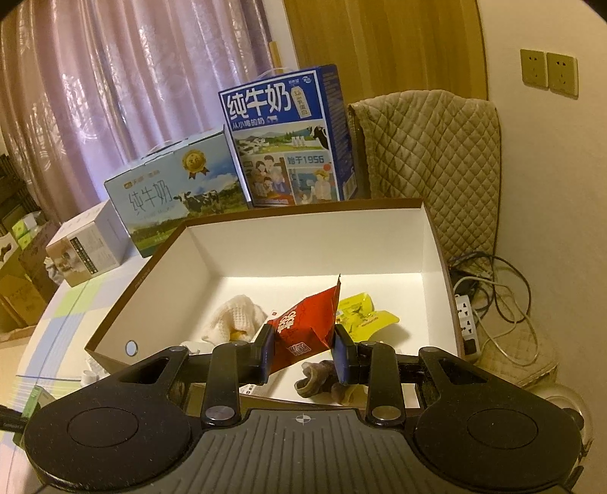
If I'm looking through this camera, how far away is the spot at 224,162? Answer in a sentence. -> Its depth is about 512 millimeters.
How much extra depth does the spot at 483,57 have over the spot at 236,213? Answer in a sentence. -> The gap is 106 millimeters.
how far away is the spot at 250,73 from the camera in this shot
Tell me briefly. -> Roughly 1104 millimeters from the viewpoint.
So how far away from us is the spot at 89,377 in this picture? Tell me briefly. -> About 294 millimeters from the camera.
Tell me the distance from the viewpoint to the spot at 336,265. Answer in a sentence. -> It's 397 millimeters away.
Are the camera and the spot at 183,104 separated by more than 500 millimeters? -> Yes.
How far apart are the spot at 224,162 and the spot at 236,213 in real space, point to point? Tell me briefly. -> Straight line: 195 millimeters.
What's the length of the vector from the spot at 250,73 to the spot at 89,377? Answer in a sentence. -> I'd say 1329 millimeters.
